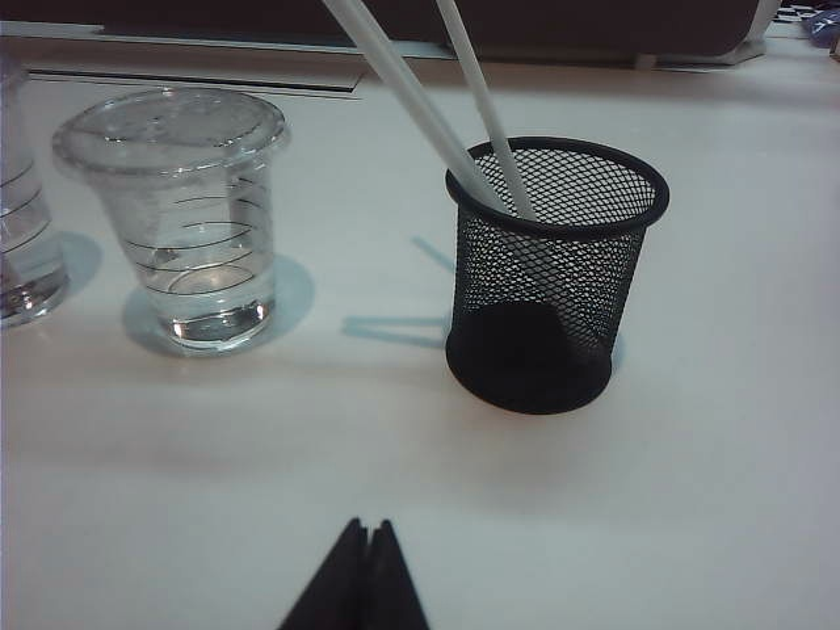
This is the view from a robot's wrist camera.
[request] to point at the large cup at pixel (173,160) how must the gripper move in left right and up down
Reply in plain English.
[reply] You point straight at the large cup at pixel (173,160) after moving 96 millimeters to the left and 9 millimeters up.
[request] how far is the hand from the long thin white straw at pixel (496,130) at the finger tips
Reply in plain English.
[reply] The gap between the jaw tips and the long thin white straw at pixel (496,130) is about 201 millimeters.
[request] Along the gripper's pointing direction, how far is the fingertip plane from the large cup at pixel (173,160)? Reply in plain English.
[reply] To be level with the large cup at pixel (173,160), the gripper must still advance 171 millimeters.
